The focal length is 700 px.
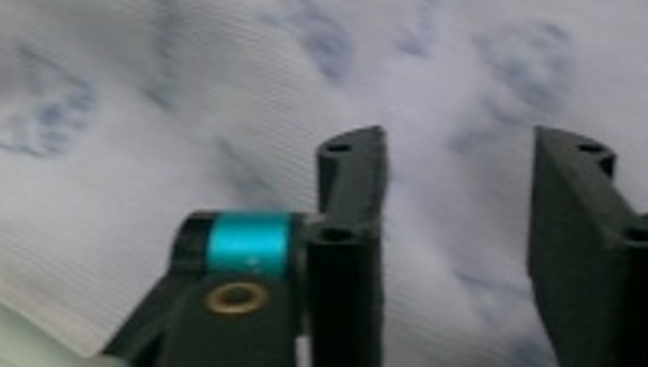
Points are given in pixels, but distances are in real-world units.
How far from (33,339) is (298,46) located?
3.17 inches

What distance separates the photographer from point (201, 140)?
15.3cm

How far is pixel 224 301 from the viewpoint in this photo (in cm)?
7.5

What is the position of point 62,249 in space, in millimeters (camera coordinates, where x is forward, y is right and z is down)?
(141, -50, 13)

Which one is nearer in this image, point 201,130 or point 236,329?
point 236,329

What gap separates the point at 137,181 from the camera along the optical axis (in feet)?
0.49

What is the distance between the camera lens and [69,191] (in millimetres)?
150

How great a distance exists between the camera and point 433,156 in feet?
0.45

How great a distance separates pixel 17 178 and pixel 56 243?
0.02m

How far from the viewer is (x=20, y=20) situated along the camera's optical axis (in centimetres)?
16.8

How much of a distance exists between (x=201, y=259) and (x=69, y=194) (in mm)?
76

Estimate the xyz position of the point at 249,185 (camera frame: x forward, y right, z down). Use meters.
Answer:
(0.144, -0.015, 0.000)

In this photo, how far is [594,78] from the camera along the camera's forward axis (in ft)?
0.47

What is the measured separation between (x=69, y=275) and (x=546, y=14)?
4.57 inches

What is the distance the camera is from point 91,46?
6.52 inches

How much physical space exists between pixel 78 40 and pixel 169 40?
2.1cm

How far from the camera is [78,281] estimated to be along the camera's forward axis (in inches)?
5.40

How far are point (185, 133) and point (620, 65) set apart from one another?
95 millimetres

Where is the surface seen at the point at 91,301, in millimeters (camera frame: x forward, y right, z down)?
(134, -42, 21)
